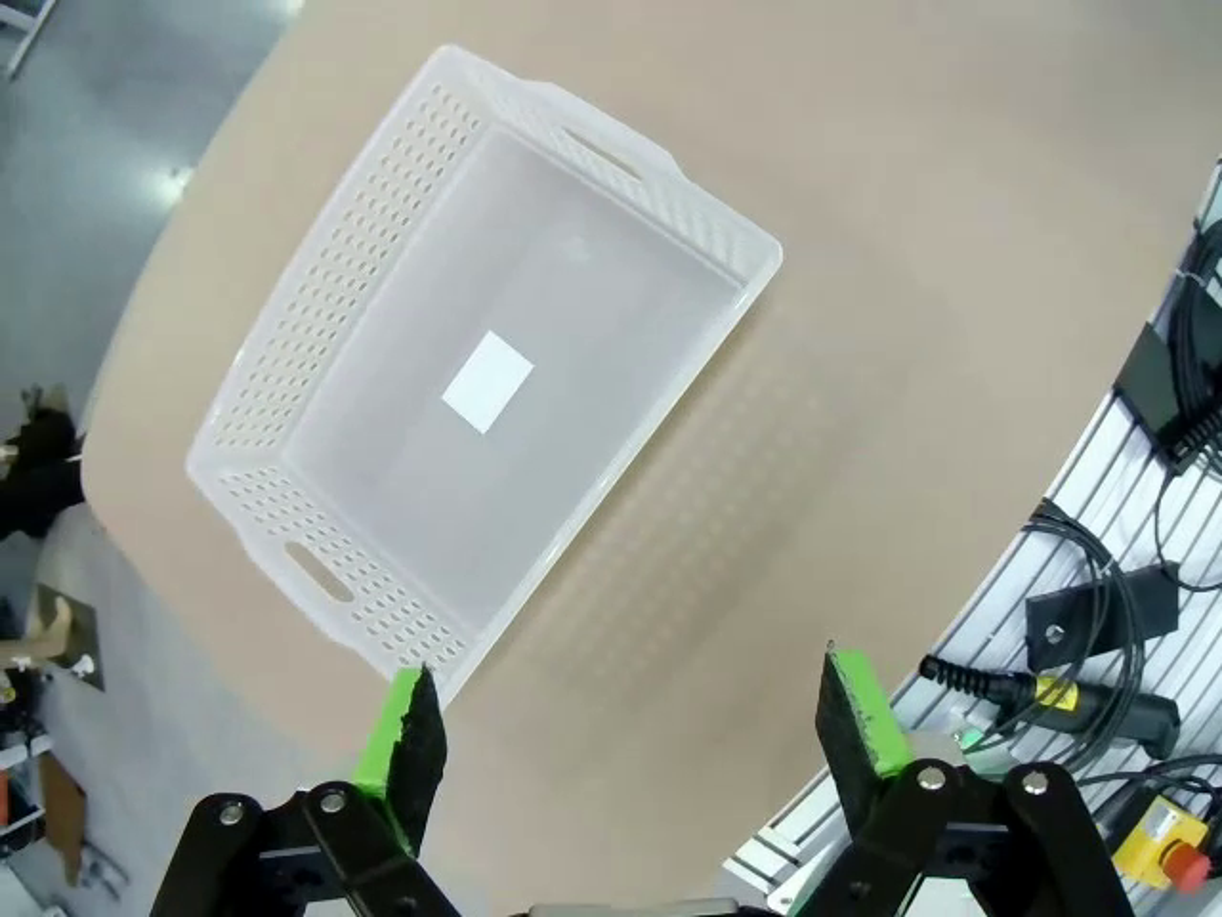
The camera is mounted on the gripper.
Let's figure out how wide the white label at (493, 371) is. 5 centimeters
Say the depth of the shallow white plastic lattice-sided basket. 39 centimeters
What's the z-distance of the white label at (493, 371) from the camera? 39 centimeters
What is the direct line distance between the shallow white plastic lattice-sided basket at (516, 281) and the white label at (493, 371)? 5 centimeters
